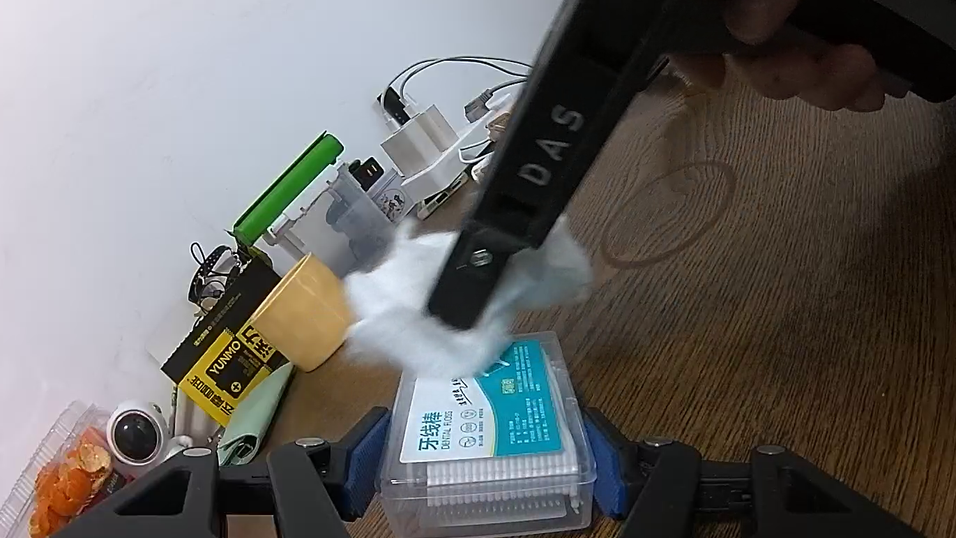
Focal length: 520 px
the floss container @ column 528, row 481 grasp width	5.1 centimeters
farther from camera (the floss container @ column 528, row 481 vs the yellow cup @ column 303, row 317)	the yellow cup
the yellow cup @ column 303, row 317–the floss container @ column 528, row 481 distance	38.3 centimeters
